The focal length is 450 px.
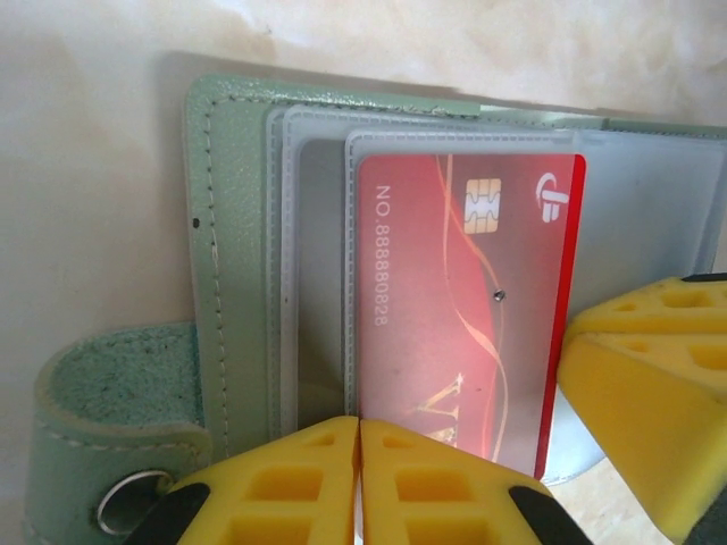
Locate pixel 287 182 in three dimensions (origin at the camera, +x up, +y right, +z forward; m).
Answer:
(0.016, -0.012, 0.077)

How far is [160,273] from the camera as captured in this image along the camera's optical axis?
7.6 cm

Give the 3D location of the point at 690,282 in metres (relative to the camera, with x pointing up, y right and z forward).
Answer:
(-0.002, 0.090, 0.119)

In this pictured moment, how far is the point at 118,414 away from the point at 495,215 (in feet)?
0.267

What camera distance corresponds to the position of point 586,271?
0.391 ft

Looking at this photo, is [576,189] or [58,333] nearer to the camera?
[58,333]

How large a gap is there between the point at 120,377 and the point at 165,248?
2.3cm

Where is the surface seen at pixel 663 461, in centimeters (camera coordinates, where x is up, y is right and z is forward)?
(-3.6, 6.0, 8.6)

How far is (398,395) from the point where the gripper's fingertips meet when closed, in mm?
12

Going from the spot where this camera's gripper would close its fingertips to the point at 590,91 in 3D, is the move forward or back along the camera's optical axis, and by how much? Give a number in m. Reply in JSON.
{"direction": "forward", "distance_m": 0.019}

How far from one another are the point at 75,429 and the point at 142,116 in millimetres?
48

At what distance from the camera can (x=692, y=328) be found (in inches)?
3.99

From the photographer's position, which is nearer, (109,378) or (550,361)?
(109,378)

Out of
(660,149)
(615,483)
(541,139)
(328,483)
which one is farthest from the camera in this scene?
(615,483)

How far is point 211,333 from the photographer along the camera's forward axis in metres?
0.077

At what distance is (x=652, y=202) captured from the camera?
124 mm

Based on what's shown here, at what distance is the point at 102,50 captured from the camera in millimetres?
66

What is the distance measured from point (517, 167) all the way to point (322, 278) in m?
0.048

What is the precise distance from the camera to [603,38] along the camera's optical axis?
11.1cm

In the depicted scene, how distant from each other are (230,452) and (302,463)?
20mm

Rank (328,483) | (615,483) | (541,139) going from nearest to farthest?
1. (328,483)
2. (541,139)
3. (615,483)

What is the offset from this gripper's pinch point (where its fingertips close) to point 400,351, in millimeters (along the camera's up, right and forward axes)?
(19, 8, -1)

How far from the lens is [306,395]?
0.087 meters

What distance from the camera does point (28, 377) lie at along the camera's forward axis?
71 mm

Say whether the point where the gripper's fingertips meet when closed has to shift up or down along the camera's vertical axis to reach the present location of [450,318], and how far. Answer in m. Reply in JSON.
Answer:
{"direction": "up", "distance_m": 0.025}

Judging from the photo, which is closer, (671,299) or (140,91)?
(140,91)

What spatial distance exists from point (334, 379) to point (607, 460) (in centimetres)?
12.0
